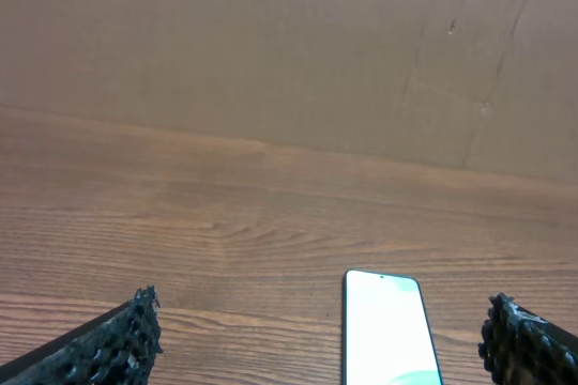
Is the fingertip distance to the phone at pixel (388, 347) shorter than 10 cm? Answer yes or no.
no
